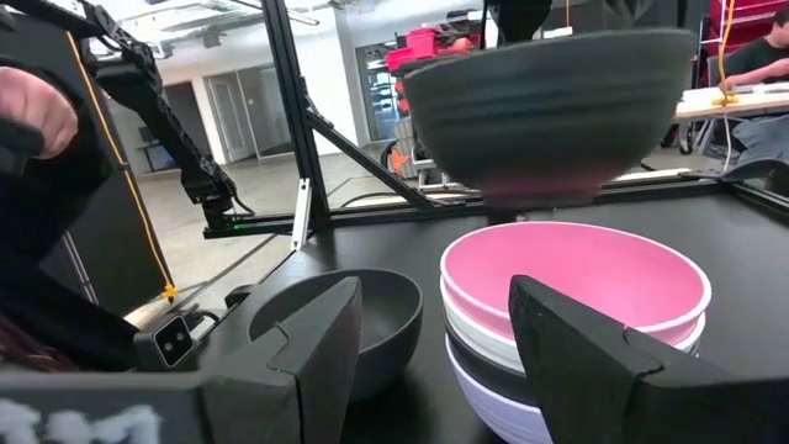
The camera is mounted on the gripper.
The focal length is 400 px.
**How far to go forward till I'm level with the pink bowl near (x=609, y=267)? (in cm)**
15.9 cm

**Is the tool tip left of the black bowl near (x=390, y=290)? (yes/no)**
No

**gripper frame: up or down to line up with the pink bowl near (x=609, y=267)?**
Down

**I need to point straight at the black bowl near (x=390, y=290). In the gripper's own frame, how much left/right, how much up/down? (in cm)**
Left 1.8 cm; down 14.1 cm

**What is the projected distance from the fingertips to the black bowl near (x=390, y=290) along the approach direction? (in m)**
0.249 m

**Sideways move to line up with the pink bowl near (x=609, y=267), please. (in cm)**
Right 13.9 cm

